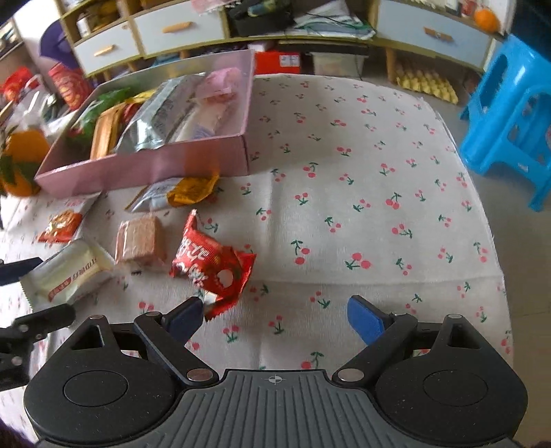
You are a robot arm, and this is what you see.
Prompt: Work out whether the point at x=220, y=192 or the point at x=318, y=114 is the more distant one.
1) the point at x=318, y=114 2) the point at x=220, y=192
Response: 1) the point at x=318, y=114

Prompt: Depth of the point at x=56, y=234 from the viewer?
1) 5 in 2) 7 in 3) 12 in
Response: 2) 7 in

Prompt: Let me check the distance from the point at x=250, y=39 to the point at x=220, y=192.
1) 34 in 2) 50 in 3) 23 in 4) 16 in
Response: 1) 34 in

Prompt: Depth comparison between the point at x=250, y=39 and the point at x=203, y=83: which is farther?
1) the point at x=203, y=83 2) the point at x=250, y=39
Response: 2) the point at x=250, y=39

